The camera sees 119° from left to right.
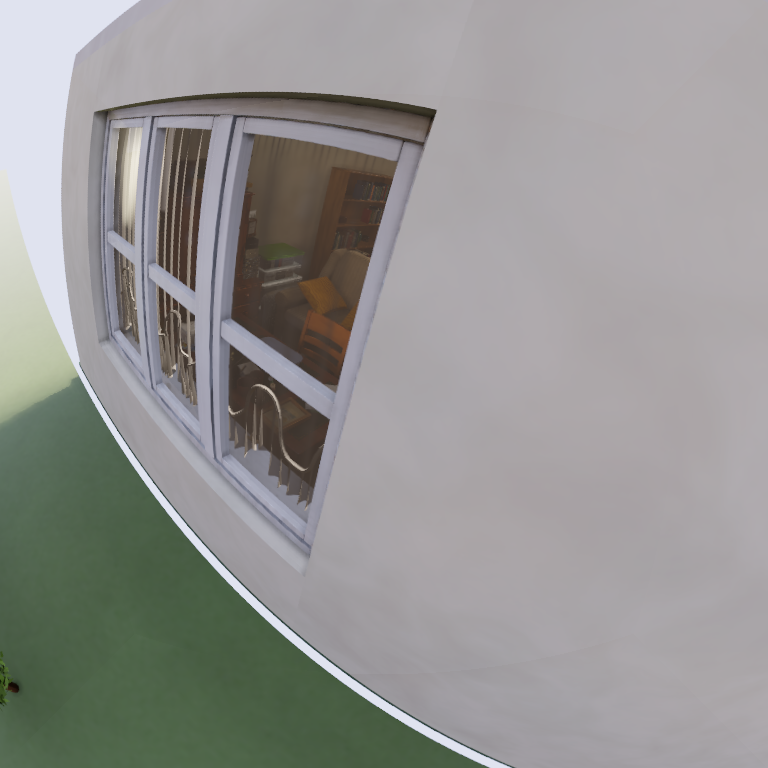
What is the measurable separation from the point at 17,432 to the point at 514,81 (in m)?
3.652

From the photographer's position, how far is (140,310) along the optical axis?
1.404 meters

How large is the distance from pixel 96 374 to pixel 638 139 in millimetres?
3091

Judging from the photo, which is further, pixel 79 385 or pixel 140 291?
pixel 79 385

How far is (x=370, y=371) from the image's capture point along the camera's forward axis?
2.171ft

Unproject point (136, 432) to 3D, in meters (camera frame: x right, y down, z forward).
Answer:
(-1.499, 0.294, 1.879)

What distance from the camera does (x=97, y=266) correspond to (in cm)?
159.2

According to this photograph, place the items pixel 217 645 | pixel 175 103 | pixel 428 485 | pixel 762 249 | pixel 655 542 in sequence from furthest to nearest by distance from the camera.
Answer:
pixel 217 645, pixel 175 103, pixel 428 485, pixel 655 542, pixel 762 249

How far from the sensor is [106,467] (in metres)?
2.118

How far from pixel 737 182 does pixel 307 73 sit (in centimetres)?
68.7

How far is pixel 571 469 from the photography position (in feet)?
1.666

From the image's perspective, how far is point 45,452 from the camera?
1.962 meters

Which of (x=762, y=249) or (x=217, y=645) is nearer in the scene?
(x=762, y=249)

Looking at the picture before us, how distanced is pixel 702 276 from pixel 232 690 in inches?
90.81

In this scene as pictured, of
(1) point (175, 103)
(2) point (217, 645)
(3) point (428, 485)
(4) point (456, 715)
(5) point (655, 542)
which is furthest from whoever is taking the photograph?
(2) point (217, 645)

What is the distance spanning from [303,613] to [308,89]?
179.1 cm

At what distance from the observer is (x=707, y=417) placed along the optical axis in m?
0.361

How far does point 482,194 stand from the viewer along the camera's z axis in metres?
0.439

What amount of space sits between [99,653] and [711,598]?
249.5 cm

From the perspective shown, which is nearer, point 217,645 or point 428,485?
point 428,485

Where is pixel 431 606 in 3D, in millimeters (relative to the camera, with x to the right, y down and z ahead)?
(124, 580, 838)

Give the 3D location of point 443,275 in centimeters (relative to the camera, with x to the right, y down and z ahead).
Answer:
(8.7, -15.8, 51.8)

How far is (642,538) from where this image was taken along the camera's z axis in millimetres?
466
